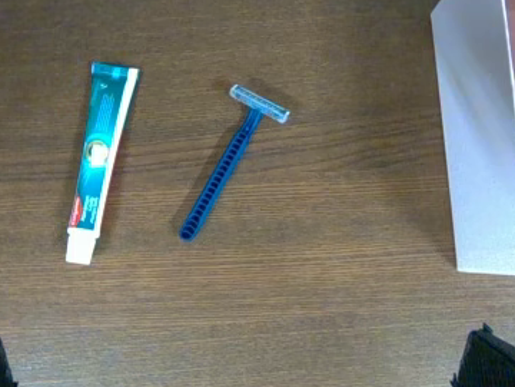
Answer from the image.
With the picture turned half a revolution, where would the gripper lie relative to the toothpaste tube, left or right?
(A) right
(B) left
(B)
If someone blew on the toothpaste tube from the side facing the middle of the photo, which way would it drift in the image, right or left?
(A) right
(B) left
(B)
